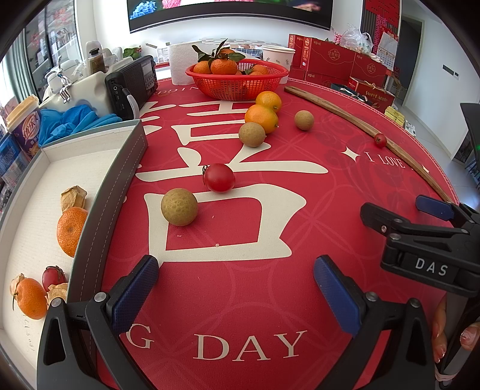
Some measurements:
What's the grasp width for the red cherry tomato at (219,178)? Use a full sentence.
The width across the red cherry tomato at (219,178) works out to 2.3 cm.
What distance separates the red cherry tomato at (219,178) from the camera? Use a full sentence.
Measured from the camera, the red cherry tomato at (219,178) is 13.2 cm away.
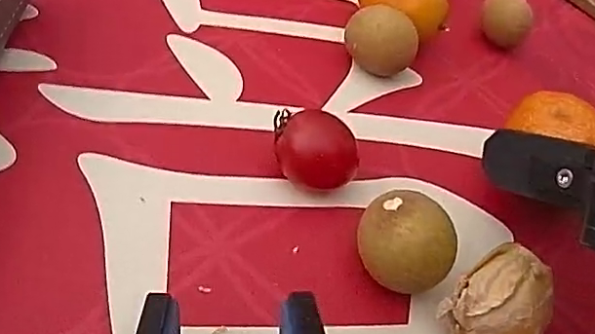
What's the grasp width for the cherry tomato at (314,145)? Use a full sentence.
The width across the cherry tomato at (314,145) works out to 2.3 cm.
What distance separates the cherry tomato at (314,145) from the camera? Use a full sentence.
Measured from the camera, the cherry tomato at (314,145) is 16.1 cm away.
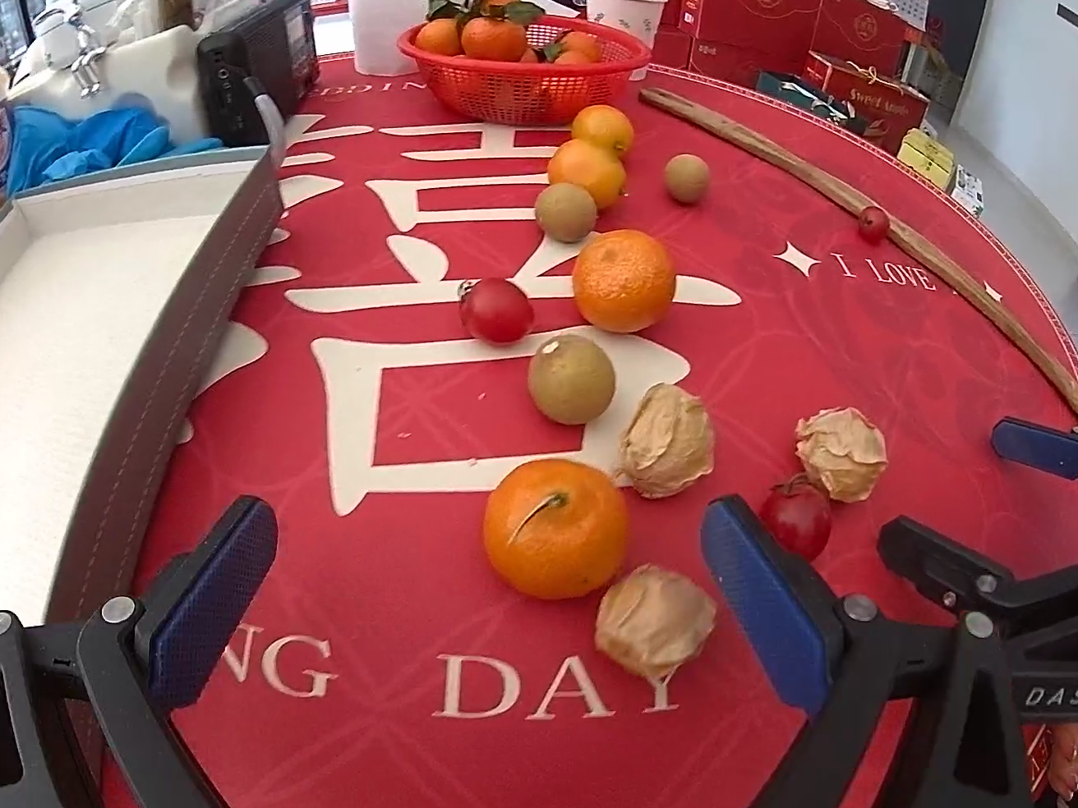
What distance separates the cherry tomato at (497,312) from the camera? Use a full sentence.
Measured from the camera, the cherry tomato at (497,312) is 16.3 cm away.
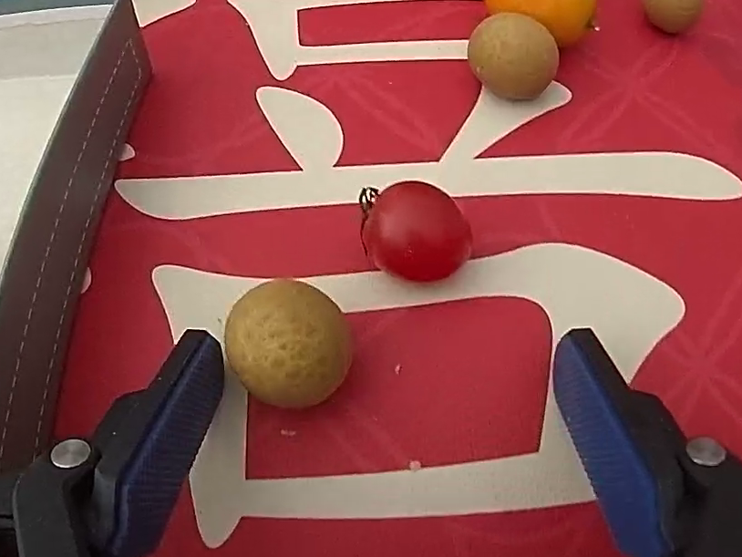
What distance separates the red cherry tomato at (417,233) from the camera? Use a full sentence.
Measured from the camera, the red cherry tomato at (417,233) is 11.8 cm away.
